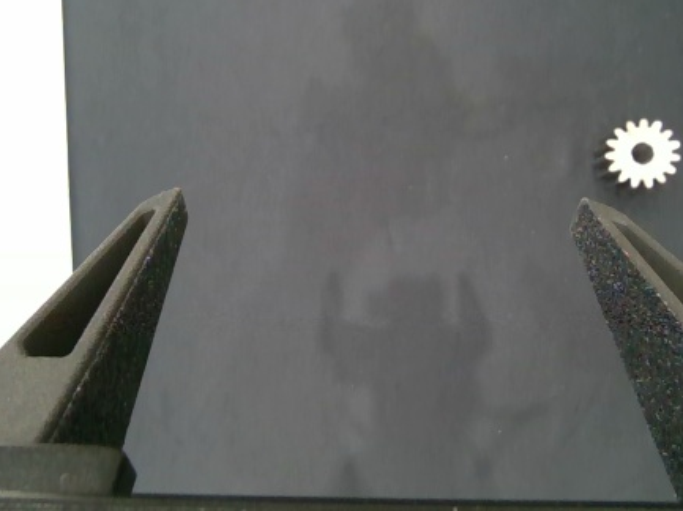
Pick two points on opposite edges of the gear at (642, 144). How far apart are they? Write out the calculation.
Physical span ≈ 4.9 cm
Opposite edges: (639, 184), (645, 120)
Span in the image = √((645 − 639)² + (184 − 120)²) = 64 px
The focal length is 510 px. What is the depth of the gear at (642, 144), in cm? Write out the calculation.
Depth = focal length × physical span / span in the image = 510 × 4.9 / 64 = 39.0 cm
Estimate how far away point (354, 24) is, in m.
0.44
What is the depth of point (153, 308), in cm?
10.3
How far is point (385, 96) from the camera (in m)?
0.43
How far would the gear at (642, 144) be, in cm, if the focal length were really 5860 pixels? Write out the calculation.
Depth = focal length × physical span / span in the image = 5860 × 4.9 / 64 = 448.7 cm
